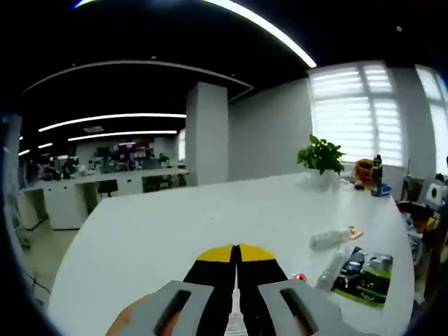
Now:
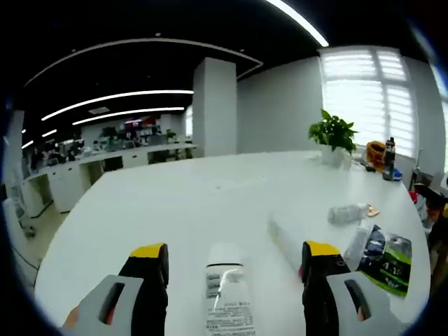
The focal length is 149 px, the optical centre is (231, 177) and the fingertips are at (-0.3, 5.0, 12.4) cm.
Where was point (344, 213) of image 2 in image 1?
[325, 240]
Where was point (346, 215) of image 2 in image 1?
[326, 241]
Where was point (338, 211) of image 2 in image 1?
[318, 238]
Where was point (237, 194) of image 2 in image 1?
[230, 225]
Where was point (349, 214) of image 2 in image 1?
[330, 240]
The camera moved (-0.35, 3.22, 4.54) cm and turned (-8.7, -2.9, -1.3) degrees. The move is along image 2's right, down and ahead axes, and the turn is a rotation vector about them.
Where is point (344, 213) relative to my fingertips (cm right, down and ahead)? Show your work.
Match in image 1: (325, 240)
Lens distortion: too large to triangulate
Estimated depth ≈ 22.2 cm
Right of the camera ≈ 22.2 cm
Down from the camera ≈ 7.2 cm
From the fingertips = (right, down, depth) − fingertips = (22.2, 7.2, 22.2) − (-0.3, 5.0, 12.4) = (22.5, 2.2, 9.8) cm
Between the fingers? no
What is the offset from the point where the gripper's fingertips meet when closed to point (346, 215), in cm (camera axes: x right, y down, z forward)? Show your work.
Match in image 1: (326, 241)
Lens distortion: too large to triangulate
Estimated depth ≈ 22.2 cm
Right of the camera ≈ 22.7 cm
Down from the camera ≈ 7.7 cm
From the fingertips = (right, down, depth) − fingertips = (22.7, 7.7, 22.2) − (-0.3, 5.0, 12.4) = (23.0, 2.7, 9.8) cm
Between the fingers? no
